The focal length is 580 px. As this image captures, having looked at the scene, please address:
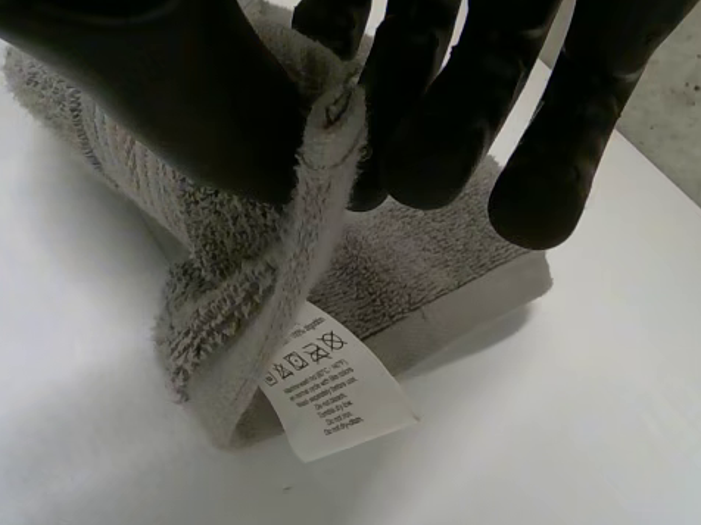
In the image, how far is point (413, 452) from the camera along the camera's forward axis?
321mm

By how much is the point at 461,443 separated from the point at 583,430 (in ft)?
0.288

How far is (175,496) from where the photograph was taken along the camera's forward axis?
0.273 metres

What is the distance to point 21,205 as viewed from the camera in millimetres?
318

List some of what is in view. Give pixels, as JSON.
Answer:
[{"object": "white care label", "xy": [332, 399]}]

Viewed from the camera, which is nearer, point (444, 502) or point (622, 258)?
point (444, 502)

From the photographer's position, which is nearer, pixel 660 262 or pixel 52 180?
pixel 52 180

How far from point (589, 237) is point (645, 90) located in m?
0.229

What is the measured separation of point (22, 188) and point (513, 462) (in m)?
0.320

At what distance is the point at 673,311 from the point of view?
449 mm

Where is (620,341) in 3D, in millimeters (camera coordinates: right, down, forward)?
(193, 57, 413)

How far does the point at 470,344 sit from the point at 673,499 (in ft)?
0.502

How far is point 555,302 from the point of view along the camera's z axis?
41.0 centimetres

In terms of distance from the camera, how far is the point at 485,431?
34.1 cm

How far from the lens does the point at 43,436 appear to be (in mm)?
265

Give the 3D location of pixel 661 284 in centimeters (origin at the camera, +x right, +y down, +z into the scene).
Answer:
(25.0, 1.8, 46.5)

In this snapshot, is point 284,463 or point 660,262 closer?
point 284,463

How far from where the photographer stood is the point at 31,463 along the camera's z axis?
0.845ft
